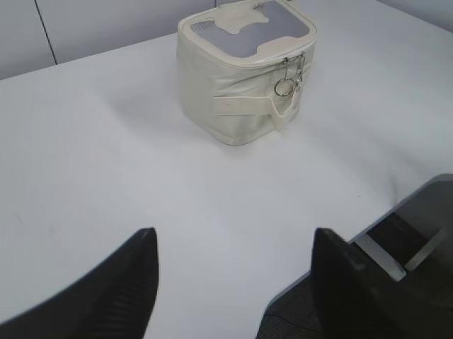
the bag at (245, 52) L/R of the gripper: Right
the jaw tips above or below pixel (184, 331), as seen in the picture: Above
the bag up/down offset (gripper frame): 4 centimetres up
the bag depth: 44 centimetres
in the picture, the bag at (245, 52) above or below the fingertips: Above
